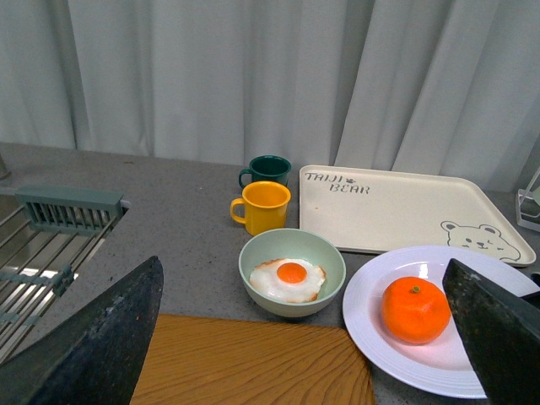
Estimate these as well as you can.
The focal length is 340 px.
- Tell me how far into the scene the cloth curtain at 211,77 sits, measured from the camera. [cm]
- 66.1 centimetres.
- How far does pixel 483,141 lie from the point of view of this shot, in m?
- 0.672 metres.
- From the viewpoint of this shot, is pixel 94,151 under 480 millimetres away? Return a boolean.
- False
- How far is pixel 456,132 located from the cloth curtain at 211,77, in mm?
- 506 millimetres.
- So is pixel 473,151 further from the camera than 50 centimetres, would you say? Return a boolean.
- True
